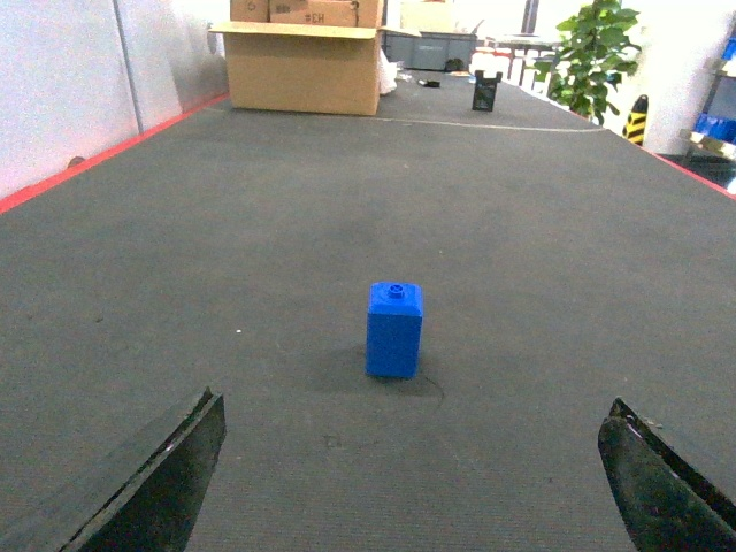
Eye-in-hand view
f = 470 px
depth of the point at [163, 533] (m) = 0.072
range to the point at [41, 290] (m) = 0.514
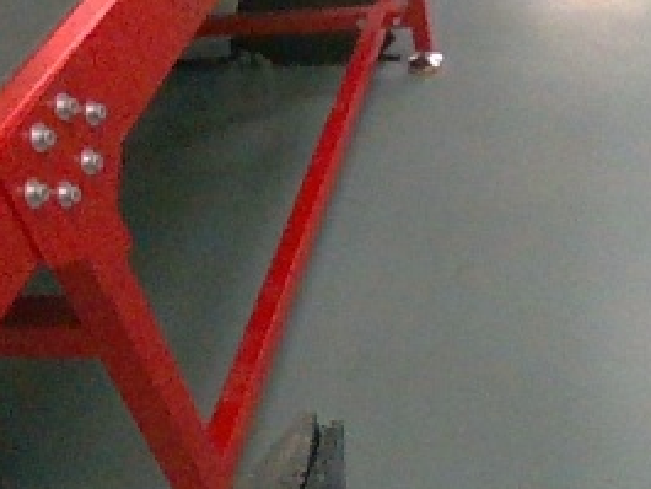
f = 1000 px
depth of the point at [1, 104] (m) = 0.732
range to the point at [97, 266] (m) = 0.809
